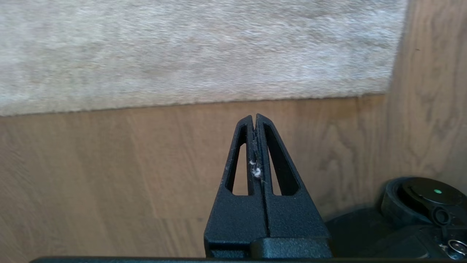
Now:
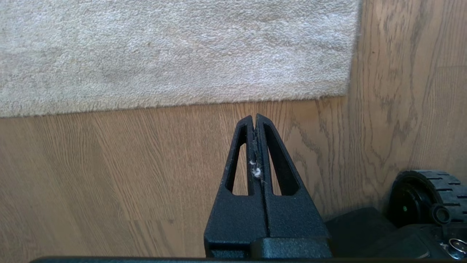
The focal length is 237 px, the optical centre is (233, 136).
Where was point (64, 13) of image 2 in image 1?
[106, 7]
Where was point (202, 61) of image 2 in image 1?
[244, 58]
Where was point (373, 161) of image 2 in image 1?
[409, 160]
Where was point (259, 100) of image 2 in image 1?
[300, 97]
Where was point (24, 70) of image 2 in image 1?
[62, 66]
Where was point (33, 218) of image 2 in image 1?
[60, 215]
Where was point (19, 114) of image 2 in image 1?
[53, 110]
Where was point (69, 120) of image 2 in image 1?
[103, 117]
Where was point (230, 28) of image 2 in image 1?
[276, 24]
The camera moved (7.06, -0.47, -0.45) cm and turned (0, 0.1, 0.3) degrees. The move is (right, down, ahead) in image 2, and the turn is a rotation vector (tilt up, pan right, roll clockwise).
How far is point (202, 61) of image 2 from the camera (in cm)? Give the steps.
Same point in image 1: (244, 58)
Lens distortion: small
Without the rotation = (244, 58) rotated by (0, -0.1, -0.3) degrees = (243, 58)
Disparity in x = 243 - 202 = 41 px
Pixels from centre = 243 - 233 = 10 px
Depth = (focal length · move right - pixels from centre · move ahead) / disparity = (237 · 7.06 - 10 · (-0.45)) / 41 = (1673.22 - (-4.5)) / 41 = 1677.72 / 41 = 40.9 cm
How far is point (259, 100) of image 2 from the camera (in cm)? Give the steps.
Same point in image 1: (300, 97)
Lens distortion: small
Without the rotation = (300, 97) rotated by (0, -0.1, -0.3) degrees = (299, 97)
Disparity in x = 299 - 259 = 40 px
Pixels from centre = 299 - 233 = 66 px
Depth = (focal length · move right - pixels from centre · move ahead) / disparity = (237 · 7.06 - 66 · (-0.45)) / 40 = (1673.22 - (-29.7)) / 40 = 1702.92 / 40 = 42.6 cm
